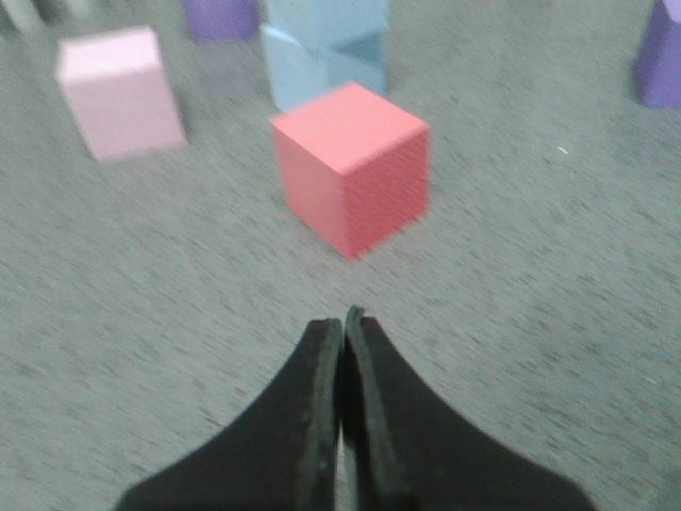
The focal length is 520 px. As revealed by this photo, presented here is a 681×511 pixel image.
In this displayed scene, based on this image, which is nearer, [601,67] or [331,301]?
[331,301]

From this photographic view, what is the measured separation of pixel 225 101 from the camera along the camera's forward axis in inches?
16.56

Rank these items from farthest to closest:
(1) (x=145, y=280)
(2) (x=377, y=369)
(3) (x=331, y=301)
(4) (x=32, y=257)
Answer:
(4) (x=32, y=257) > (1) (x=145, y=280) > (3) (x=331, y=301) > (2) (x=377, y=369)

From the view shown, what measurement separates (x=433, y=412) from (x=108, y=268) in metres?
0.263

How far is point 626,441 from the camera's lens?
207 millimetres

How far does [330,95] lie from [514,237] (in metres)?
0.130

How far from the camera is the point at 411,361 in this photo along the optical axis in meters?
0.240

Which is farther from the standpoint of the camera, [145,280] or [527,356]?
[145,280]

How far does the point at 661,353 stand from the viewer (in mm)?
234

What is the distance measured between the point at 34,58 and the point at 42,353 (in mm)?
368

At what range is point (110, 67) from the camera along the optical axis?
0.338 metres

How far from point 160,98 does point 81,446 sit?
8.78 inches

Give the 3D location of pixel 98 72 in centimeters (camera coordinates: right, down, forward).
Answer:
(-15.4, -10.1, 33.4)

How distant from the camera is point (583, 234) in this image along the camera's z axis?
0.950ft

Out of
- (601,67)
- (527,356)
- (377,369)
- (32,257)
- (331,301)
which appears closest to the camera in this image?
(377,369)

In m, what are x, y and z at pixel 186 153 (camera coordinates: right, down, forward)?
(-0.110, -0.055, 0.372)

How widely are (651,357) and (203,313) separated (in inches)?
8.31

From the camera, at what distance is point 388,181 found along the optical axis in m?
0.272

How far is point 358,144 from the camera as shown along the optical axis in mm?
260

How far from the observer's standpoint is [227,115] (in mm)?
405

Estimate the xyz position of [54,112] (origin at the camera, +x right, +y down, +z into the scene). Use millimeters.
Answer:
(-232, -97, 426)

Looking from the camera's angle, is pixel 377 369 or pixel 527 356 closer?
pixel 377 369

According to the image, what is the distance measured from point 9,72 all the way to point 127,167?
8.82 inches
